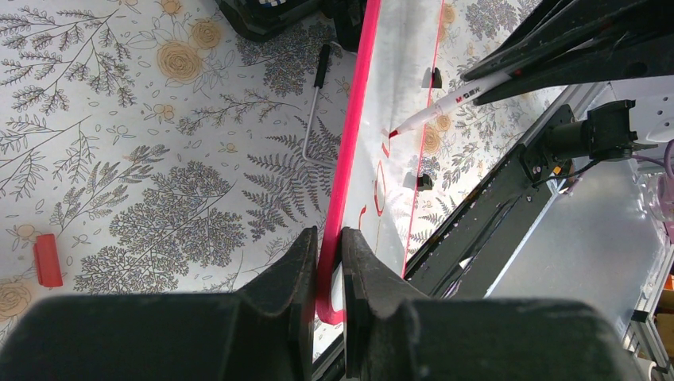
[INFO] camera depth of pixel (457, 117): 52 centimetres
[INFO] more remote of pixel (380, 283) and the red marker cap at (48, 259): The red marker cap at (48, 259)
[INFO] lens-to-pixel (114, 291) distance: 29 centimetres
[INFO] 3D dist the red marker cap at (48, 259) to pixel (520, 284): 61 centimetres
